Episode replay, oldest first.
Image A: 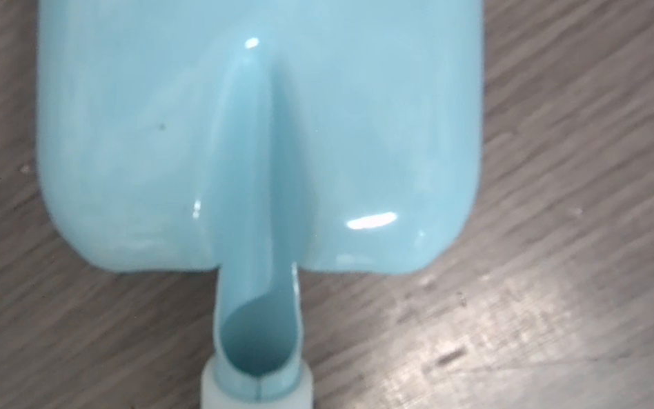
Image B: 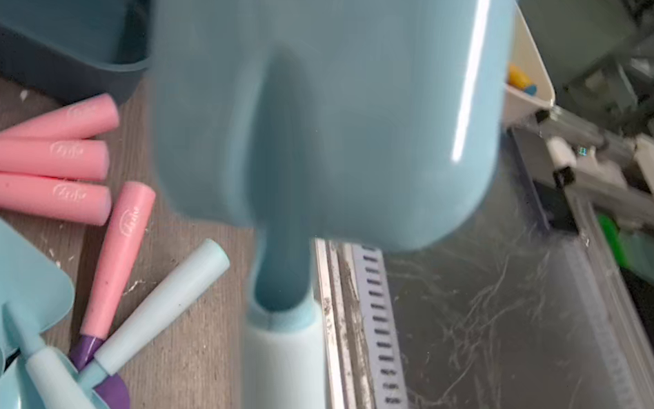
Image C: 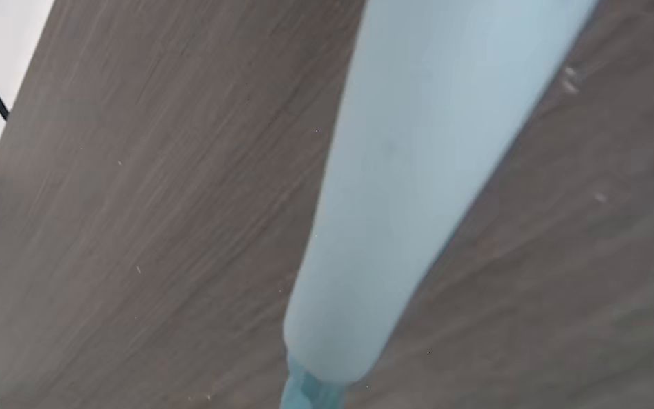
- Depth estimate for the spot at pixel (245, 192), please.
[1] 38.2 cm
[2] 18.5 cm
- [2] 18.5 cm
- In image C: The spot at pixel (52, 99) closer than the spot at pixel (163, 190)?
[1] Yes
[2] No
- [2] No
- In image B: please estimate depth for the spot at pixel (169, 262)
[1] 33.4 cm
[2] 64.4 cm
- [1] 33.4 cm
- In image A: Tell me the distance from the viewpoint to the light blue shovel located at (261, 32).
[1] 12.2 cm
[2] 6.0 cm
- [2] 6.0 cm
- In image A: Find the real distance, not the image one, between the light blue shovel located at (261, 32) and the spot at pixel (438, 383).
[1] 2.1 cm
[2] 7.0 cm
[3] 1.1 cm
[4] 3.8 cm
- [2] 7.0 cm
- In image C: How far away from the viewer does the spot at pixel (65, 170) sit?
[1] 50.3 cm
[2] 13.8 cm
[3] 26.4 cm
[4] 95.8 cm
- [3] 26.4 cm
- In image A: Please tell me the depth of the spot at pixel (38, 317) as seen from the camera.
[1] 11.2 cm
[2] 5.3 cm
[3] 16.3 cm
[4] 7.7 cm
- [4] 7.7 cm
